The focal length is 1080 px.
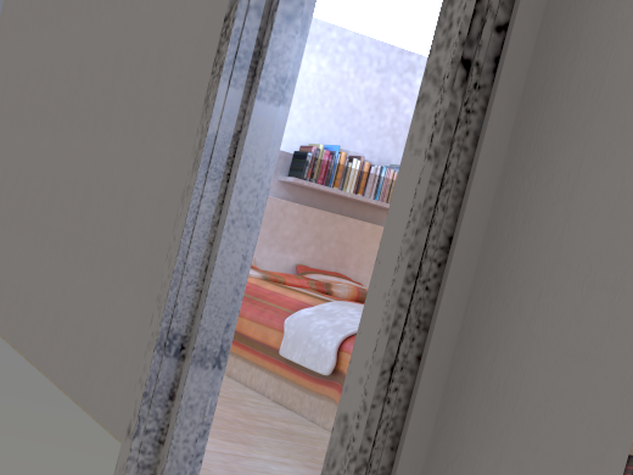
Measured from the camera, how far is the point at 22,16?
575 cm

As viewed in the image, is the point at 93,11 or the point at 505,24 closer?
the point at 505,24

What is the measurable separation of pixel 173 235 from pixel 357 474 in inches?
40.0

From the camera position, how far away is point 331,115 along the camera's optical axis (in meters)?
7.42

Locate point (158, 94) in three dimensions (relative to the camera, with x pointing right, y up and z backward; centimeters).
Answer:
(-52, 47, -355)

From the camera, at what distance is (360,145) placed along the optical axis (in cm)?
755

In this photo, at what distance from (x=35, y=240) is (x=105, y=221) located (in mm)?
902

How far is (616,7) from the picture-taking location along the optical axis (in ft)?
5.80

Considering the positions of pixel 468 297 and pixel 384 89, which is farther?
pixel 384 89

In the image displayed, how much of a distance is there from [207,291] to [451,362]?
0.90 meters

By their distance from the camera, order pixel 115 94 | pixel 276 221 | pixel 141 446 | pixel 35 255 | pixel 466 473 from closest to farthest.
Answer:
1. pixel 466 473
2. pixel 141 446
3. pixel 115 94
4. pixel 35 255
5. pixel 276 221

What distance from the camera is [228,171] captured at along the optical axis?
268 centimetres

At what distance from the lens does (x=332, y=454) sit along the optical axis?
1.84 m

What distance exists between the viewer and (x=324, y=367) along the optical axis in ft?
14.3

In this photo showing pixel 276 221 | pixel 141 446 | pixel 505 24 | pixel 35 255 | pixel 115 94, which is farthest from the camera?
pixel 276 221

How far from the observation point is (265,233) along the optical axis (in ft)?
23.5

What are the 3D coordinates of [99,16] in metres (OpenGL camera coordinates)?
(-0.88, 0.90, -4.40)

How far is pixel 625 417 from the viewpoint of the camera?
1.55m

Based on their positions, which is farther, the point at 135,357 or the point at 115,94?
the point at 115,94

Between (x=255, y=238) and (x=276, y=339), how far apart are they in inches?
85.1

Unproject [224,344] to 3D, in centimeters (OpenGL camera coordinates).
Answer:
(-23, -27, -270)

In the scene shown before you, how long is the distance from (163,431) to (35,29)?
3.29 meters

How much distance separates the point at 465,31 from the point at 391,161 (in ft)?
19.3
